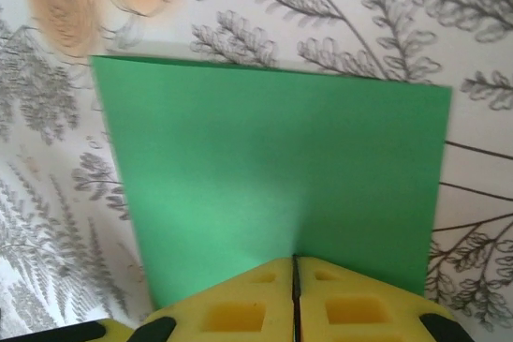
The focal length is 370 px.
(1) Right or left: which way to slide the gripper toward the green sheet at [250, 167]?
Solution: Left for the green sheet at [250, 167].
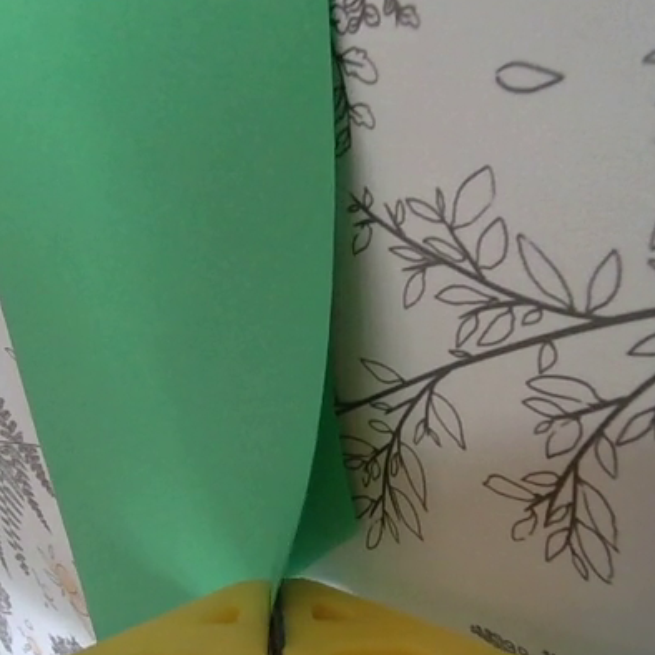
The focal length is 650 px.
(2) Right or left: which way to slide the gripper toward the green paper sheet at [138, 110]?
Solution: Left for the green paper sheet at [138, 110].
